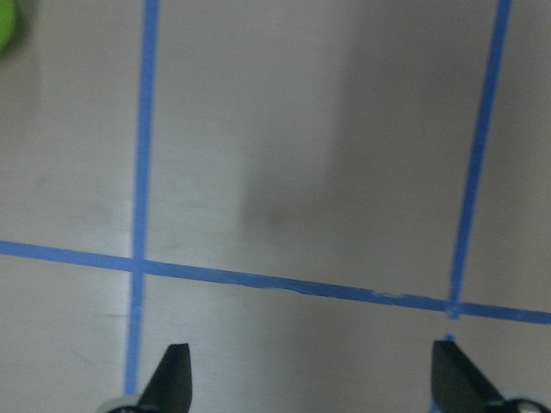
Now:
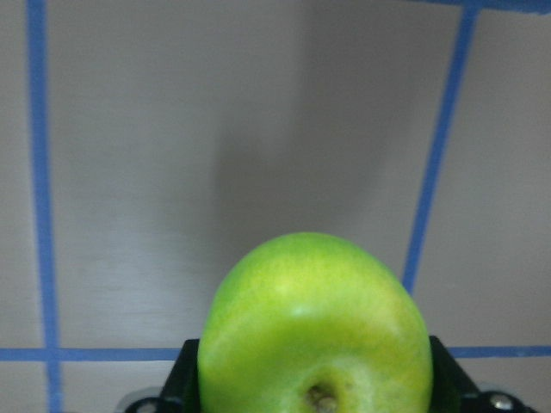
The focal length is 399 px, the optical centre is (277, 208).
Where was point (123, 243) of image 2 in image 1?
[216, 162]
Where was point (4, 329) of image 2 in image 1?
[100, 235]
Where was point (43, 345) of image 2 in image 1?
[131, 255]
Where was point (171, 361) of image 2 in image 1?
[243, 284]
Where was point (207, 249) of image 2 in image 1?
[288, 176]
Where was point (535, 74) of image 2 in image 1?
out of view
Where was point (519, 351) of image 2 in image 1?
out of view
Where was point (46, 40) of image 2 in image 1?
out of view
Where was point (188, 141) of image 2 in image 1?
[283, 75]
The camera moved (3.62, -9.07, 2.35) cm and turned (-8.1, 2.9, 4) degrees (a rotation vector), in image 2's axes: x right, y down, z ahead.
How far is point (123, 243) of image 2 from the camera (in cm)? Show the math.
Match in image 1: (216, 162)
Lens distortion: small
Corrected for the turn = (216, 162) rotated by (8.1, -2.9, -4) degrees = (188, 108)
Parallax in y = 108 - 243 = -135 px
Pixels from centre = 108 - 208 = -100 px
Depth = (focal length · move down - pixels from centre · move ahead) / parallax = (399 · (-9.07) - (-100) · 2.35) / (-135) = (-3618.93 - (-235)) / (-135) = -3383.93 / (-135) = 25.1 cm
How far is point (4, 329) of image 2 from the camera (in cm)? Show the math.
Match in image 1: (100, 235)
Lens distortion: small
Corrected for the turn = (100, 235) rotated by (8.1, -2.9, -4) degrees = (76, 192)
Parallax in y = 192 - 329 = -137 px
Pixels from centre = 192 - 208 = -16 px
Depth = (focal length · move down - pixels from centre · move ahead) / parallax = (399 · (-9.07) - (-16) · 2.35) / (-137) = (-3618.93 - (-37.6)) / (-137) = -3581.33 / (-137) = 26.1 cm
